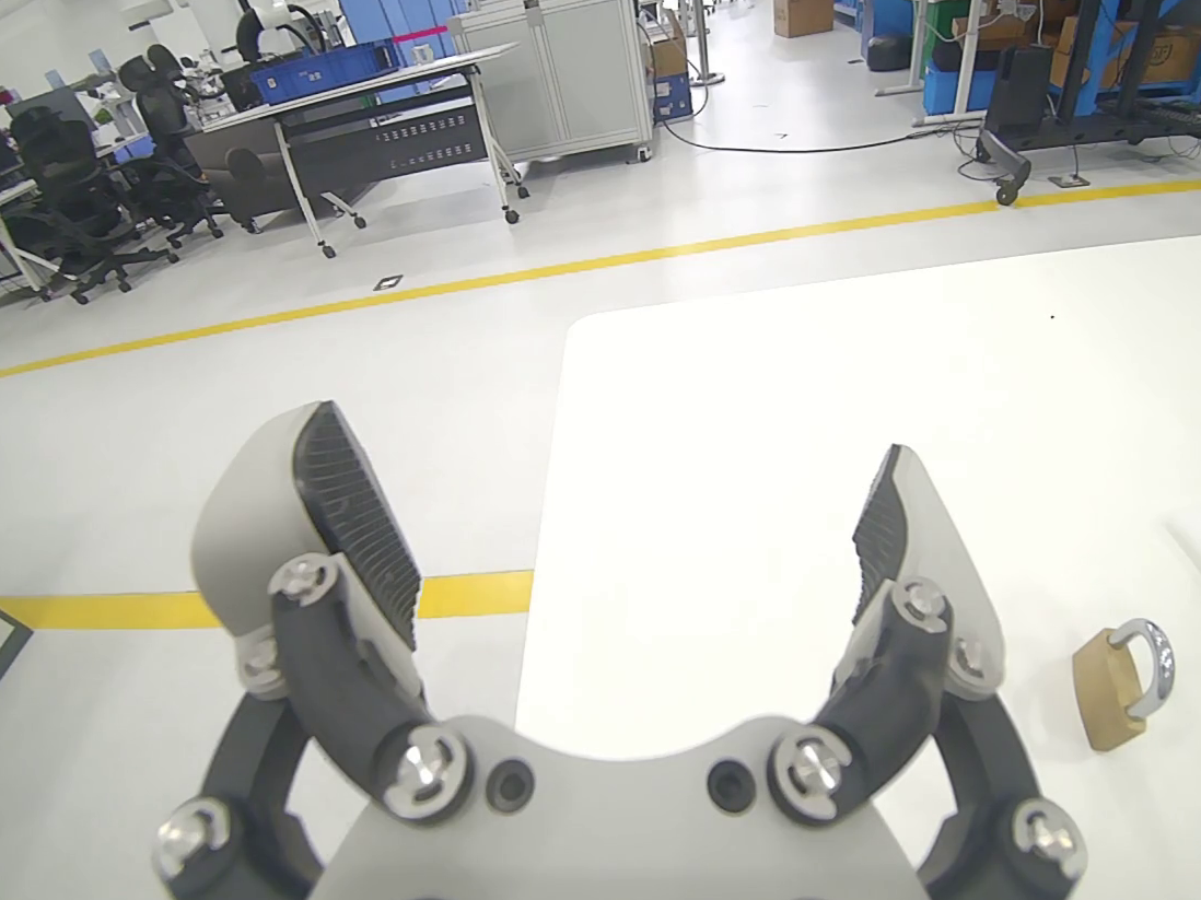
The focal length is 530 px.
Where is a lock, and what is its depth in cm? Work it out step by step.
Position in the image: (1121, 689)
Endpoints: (1105, 629), (1143, 730)
Span in pixels = sqrt((1143 - 1105)^2 + (730 - 629)^2) = 108 px
Physical span: about 4.3 cm
Depth = focal length * physical span / span in pixels = 530 * 4.3 / 108 = 21.1 cm
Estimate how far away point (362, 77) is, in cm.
233.5
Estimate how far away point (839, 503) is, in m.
0.33
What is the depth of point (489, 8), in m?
2.55
